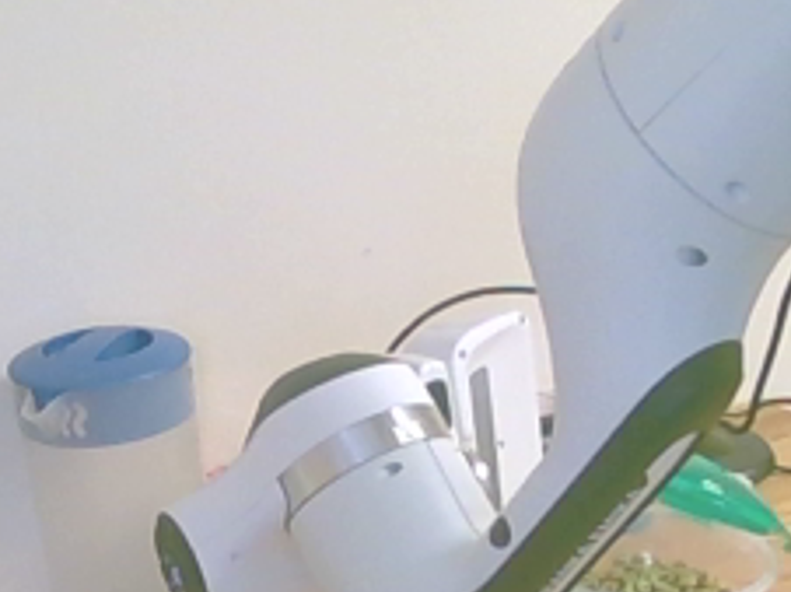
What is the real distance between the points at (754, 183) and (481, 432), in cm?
37.2
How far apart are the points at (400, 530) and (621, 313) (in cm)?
17.4
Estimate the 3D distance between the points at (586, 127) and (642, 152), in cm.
2.9
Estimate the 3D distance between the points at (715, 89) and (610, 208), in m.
0.060
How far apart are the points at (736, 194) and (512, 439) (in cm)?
37.8
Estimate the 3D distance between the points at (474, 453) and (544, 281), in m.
0.299
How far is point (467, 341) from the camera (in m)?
0.800
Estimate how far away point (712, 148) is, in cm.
46.1
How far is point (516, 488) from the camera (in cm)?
84.8
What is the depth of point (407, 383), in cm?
68.1
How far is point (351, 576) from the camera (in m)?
0.656
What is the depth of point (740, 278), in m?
0.511
